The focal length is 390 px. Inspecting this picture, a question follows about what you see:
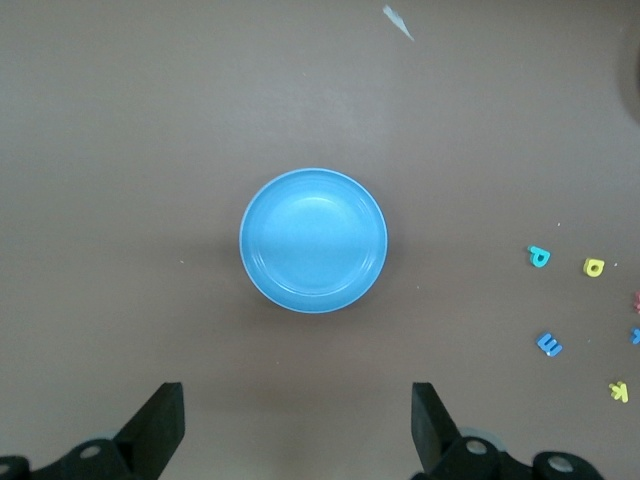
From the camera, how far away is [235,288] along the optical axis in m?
0.55

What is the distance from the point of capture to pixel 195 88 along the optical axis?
0.50 m

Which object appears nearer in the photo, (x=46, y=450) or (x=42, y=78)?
(x=42, y=78)

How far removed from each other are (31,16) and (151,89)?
0.16 meters

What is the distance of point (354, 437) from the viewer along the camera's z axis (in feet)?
1.99

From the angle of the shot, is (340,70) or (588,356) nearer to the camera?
(340,70)

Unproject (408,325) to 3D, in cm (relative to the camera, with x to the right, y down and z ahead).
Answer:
(12.6, 12.0, 57.3)

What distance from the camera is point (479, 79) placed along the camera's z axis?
0.51 metres

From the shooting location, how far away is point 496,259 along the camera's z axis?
1.831 ft

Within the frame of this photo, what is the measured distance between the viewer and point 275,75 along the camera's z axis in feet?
1.64

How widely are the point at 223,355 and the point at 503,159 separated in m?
0.49

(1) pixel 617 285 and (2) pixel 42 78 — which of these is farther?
(1) pixel 617 285

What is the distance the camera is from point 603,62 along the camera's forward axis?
0.51 m

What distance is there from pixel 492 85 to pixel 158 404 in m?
0.54

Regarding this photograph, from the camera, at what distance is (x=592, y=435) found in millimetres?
620

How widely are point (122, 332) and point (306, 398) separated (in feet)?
0.95

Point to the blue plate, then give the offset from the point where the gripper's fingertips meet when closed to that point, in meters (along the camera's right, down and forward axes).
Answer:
(313, 240), offset (-0.003, -0.068, 0.374)

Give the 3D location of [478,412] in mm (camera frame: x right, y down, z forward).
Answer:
(244, 264, 604)
